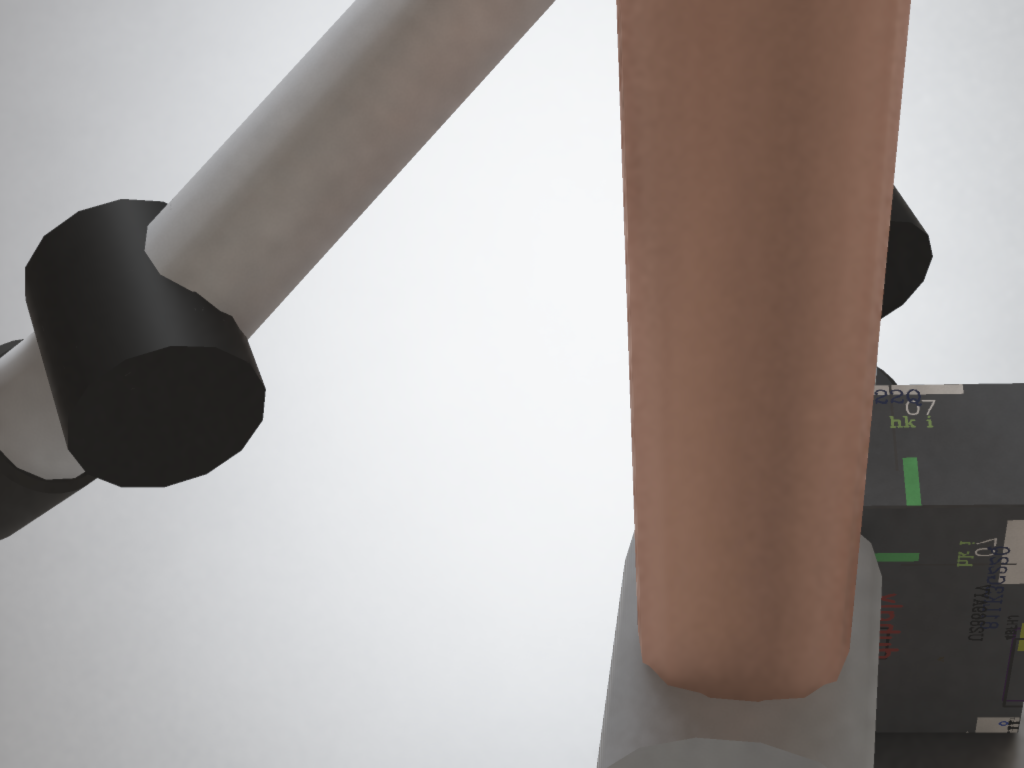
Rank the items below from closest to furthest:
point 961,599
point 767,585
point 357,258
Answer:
point 767,585, point 961,599, point 357,258

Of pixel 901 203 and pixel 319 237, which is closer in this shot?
pixel 319 237

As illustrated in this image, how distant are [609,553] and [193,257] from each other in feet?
1.351

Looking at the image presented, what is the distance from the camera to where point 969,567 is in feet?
2.966

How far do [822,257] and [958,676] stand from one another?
0.398m

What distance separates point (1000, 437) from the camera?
0.895 m

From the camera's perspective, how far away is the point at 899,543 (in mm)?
894

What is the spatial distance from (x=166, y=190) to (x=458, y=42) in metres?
0.570

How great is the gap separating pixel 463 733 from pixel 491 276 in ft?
0.951

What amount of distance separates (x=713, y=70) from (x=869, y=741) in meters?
0.340

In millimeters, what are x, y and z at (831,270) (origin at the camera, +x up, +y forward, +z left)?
(32, 623, -90)

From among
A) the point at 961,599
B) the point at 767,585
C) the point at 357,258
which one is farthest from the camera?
the point at 357,258

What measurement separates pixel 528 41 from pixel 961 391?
1.650 ft

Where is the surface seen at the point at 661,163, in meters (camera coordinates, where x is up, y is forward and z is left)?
(0.060, 0.602, -0.041)

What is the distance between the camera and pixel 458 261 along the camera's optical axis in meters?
1.218

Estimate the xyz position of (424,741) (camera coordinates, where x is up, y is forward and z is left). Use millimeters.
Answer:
(-165, 1019, 40)

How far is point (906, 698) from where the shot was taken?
980mm

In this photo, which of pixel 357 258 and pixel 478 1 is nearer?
pixel 478 1

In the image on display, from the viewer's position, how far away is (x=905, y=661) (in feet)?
3.144

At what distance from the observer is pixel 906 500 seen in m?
0.878

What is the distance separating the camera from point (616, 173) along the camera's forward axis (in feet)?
4.113

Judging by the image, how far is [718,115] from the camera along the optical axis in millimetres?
576
